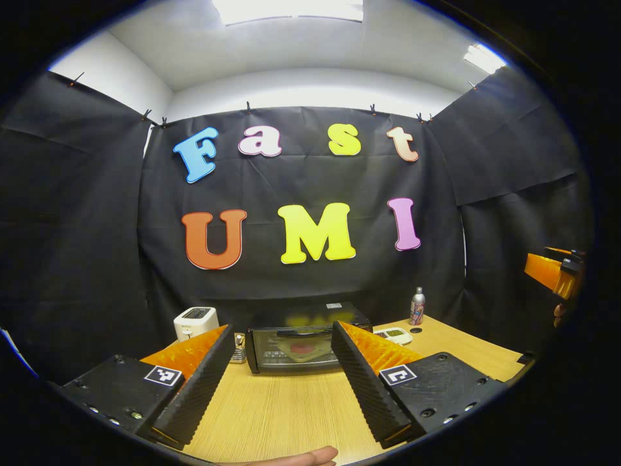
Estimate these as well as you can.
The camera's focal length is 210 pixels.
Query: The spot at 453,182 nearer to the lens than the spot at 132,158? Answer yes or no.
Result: No.
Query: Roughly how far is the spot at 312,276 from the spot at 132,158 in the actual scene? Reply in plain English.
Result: Approximately 1.088 meters.
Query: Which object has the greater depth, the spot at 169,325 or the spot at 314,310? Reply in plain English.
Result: That would be the spot at 169,325.
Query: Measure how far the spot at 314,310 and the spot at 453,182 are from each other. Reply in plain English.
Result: The distance is about 1.086 meters.
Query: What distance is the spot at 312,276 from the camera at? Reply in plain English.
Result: The spot at 312,276 sits about 0.844 meters away.
